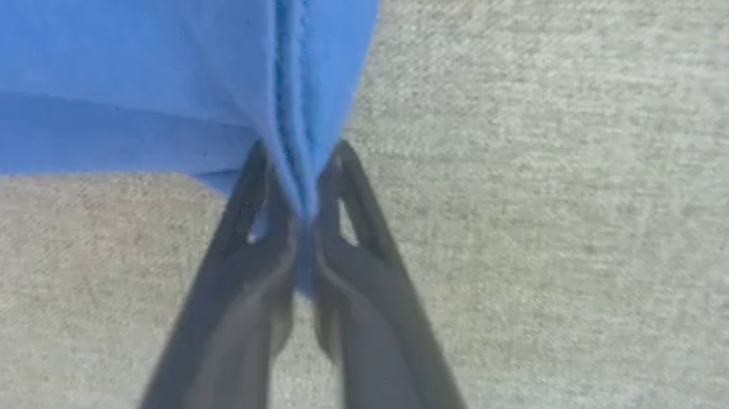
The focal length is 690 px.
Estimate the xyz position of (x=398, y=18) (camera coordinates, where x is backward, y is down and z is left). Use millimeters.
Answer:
(-92, -25, -5)

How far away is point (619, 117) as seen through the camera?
99 mm

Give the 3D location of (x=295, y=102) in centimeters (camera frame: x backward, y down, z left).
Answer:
(-8.9, -1.3, 0.9)

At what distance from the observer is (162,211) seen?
11.3 centimetres

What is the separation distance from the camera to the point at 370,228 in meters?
0.086

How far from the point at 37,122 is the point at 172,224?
0.028m

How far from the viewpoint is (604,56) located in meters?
0.094

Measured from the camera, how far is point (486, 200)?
107 mm

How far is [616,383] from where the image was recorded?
130 millimetres

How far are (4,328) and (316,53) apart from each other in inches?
3.39

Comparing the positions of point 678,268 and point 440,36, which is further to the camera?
point 678,268

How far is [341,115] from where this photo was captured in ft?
0.305

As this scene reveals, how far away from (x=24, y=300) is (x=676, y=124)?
112mm

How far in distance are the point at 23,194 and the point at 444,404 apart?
0.261 feet

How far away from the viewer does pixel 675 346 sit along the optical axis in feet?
0.406

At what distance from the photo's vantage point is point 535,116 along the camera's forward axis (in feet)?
0.324

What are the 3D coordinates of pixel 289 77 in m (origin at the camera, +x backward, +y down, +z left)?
(-0.088, -0.017, 0.010)

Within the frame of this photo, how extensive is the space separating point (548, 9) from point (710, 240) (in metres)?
0.044

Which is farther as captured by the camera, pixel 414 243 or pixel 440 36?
pixel 414 243

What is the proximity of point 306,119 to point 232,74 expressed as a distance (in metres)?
0.012
